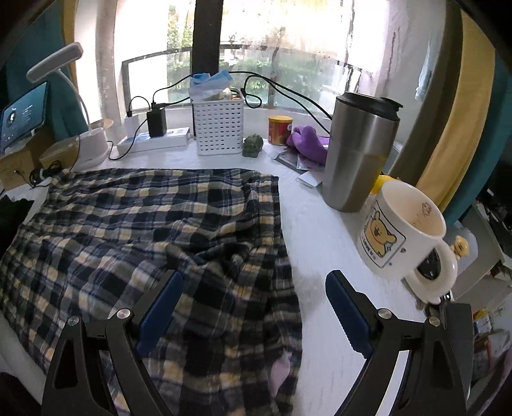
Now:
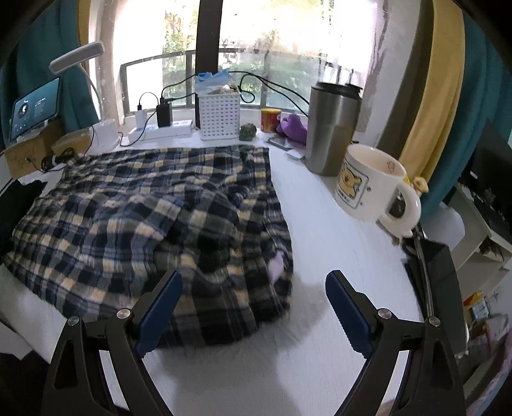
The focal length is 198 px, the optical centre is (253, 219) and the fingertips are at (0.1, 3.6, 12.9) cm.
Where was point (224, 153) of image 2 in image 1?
[221, 182]
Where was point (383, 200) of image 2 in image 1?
[416, 260]
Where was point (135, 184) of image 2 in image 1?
[115, 221]
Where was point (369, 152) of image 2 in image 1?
[406, 195]
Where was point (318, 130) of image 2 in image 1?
[342, 156]
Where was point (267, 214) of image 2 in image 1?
[274, 285]
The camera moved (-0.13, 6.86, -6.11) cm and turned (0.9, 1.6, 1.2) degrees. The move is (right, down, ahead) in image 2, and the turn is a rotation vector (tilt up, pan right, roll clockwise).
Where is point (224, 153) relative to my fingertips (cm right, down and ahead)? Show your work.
Same point in image 1: (221, 182)
Lens distortion: too large to triangulate
Depth: about 32.3 cm
Right of the camera: about -5.0 cm
Down from the camera: about -11.4 cm
From the fingertips = (right, down, depth) - fingertips = (-5.0, -11.4, 32.3) - (0.1, 3.6, 12.9) = (-5.1, -15.0, 19.4) cm
Between the fingers? no
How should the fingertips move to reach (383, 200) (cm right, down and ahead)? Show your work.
Same point in image 1: (416, 260)
Lens distortion: too large to triangulate
Depth: about 22.0 cm
Right of the camera: about 17.1 cm
Down from the camera: about -2.6 cm
From the fingertips = (right, down, depth) - fingertips = (17.1, -2.6, 22.0) - (0.1, 3.6, 12.9) = (17.0, -6.2, 9.1) cm
Between the fingers? no
